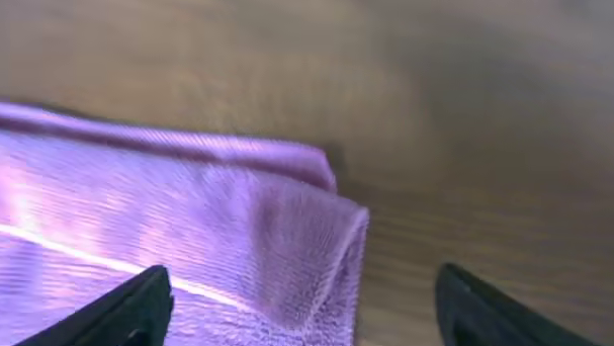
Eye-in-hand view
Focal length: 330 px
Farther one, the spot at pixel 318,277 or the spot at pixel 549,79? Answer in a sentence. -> Depth comparison of the spot at pixel 318,277 and the spot at pixel 549,79: the farther is the spot at pixel 549,79.
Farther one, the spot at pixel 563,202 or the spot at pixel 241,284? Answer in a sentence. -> Depth comparison of the spot at pixel 563,202 and the spot at pixel 241,284: the farther is the spot at pixel 563,202.
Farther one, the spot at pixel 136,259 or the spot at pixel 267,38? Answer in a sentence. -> Depth comparison of the spot at pixel 136,259 and the spot at pixel 267,38: the farther is the spot at pixel 267,38.
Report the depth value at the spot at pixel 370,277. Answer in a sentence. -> The spot at pixel 370,277 lies at roughly 16.1 centimeters from the camera.
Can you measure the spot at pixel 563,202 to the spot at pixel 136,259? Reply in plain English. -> Straight-line distance, the spot at pixel 563,202 to the spot at pixel 136,259: 21.6 centimeters.
